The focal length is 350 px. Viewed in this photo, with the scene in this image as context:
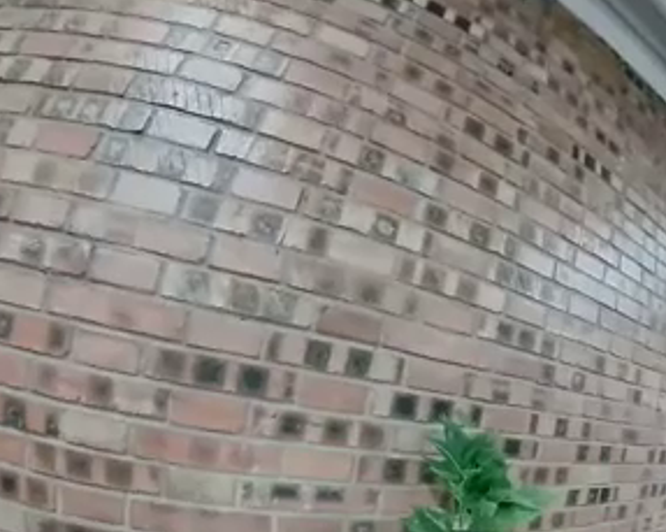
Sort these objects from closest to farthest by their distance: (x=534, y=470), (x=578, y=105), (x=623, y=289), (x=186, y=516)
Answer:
(x=186, y=516) → (x=534, y=470) → (x=623, y=289) → (x=578, y=105)

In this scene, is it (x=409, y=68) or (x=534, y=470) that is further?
(x=409, y=68)

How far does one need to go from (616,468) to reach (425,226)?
830mm

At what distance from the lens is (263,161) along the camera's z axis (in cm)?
63.9

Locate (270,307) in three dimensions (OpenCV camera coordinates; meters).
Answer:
(-0.100, 0.064, 0.585)

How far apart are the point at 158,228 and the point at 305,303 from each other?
0.259m

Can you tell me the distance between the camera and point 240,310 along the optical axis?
57.8cm

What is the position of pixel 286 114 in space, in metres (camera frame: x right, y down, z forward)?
(-0.090, -0.267, 0.665)

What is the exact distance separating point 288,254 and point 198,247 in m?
0.141

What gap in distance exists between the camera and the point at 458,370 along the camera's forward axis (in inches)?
24.04

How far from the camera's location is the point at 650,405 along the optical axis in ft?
2.231

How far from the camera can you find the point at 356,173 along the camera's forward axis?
66.3 centimetres

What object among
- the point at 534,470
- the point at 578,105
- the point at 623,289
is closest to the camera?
the point at 534,470

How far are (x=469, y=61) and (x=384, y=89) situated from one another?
0.256 metres

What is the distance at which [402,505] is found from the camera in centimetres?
53.5

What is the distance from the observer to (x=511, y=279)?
67.5cm

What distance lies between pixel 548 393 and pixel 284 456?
0.570 metres

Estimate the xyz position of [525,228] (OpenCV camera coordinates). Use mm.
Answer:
(410, -102, 709)

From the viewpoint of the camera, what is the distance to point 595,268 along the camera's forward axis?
2.401ft

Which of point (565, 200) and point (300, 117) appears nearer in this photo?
point (300, 117)

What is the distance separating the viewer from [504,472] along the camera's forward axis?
421 millimetres

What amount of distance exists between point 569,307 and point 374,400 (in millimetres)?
515

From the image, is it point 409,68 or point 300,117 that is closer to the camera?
point 300,117
